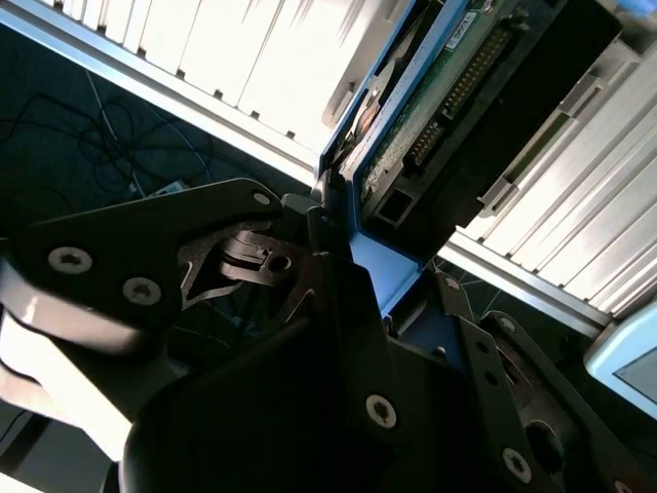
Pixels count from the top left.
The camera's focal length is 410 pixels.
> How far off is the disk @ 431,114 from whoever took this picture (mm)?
114 millimeters
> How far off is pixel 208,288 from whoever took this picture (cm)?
10.5 centimeters
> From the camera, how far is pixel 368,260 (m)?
0.129 meters
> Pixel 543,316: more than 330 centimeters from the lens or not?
no
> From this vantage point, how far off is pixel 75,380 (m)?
0.066 meters
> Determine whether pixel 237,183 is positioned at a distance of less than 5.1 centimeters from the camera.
no
